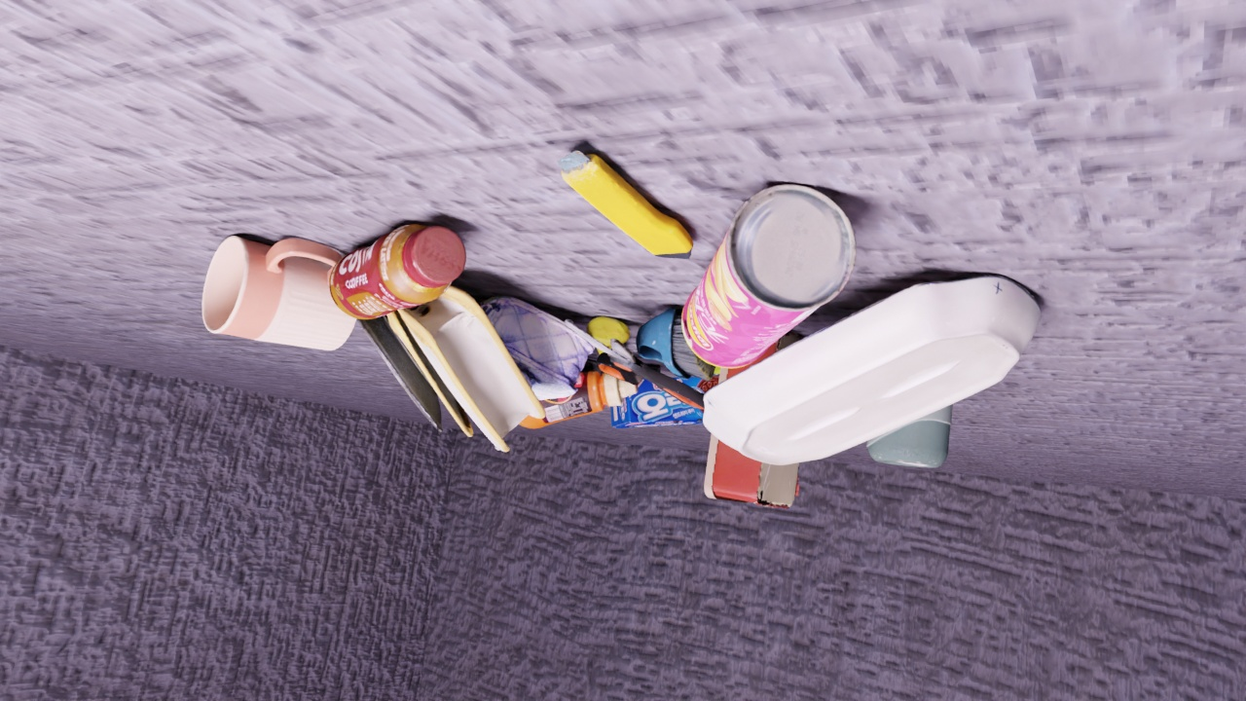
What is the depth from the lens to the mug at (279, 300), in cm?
76.6
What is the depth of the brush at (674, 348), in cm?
84.9
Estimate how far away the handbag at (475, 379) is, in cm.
82.2
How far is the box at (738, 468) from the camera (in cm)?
86.6
